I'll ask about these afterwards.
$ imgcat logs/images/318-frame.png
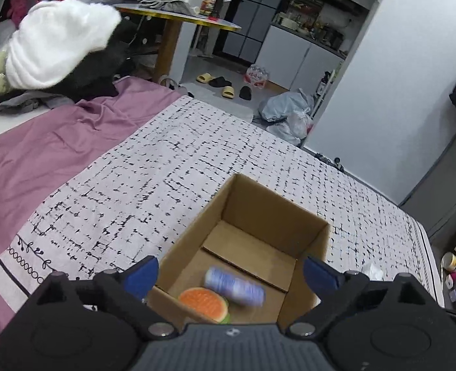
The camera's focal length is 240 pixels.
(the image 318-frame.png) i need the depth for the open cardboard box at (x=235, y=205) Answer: 0.364m
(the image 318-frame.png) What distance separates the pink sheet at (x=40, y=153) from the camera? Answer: 0.379m
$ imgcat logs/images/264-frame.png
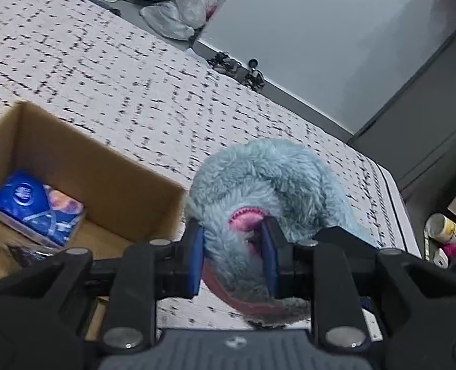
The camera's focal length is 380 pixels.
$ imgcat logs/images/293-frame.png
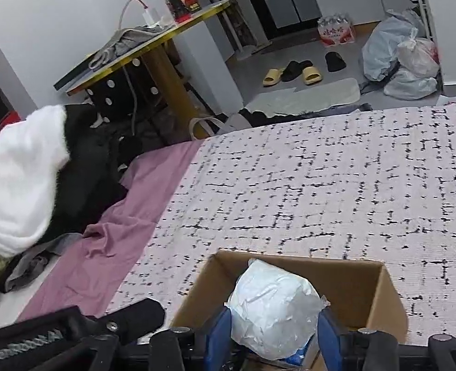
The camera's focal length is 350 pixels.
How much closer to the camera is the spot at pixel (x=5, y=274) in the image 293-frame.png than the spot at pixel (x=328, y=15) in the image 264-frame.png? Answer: 0.738m
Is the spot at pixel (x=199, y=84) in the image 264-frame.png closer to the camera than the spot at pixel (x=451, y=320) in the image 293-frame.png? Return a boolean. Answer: false
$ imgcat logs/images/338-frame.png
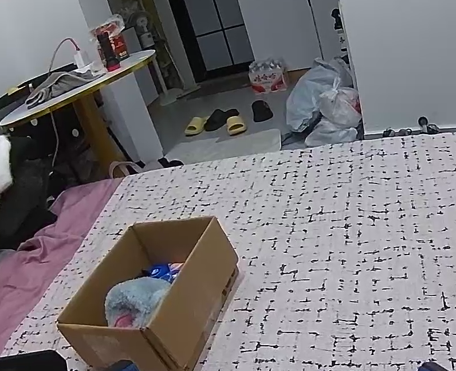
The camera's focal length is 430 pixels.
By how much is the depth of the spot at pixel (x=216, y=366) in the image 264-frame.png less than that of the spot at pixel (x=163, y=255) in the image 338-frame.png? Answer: 0.571m
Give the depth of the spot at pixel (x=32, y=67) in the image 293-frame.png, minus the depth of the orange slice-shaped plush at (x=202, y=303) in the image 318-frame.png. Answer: 1.164m
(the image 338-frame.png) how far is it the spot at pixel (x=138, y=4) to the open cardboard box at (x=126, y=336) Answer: 3.520m
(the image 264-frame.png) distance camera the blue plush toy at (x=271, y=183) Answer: 0.159m
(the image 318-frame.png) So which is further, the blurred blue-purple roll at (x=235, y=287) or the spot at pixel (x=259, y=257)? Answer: the spot at pixel (x=259, y=257)
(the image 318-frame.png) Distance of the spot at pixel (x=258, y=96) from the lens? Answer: 2.260m
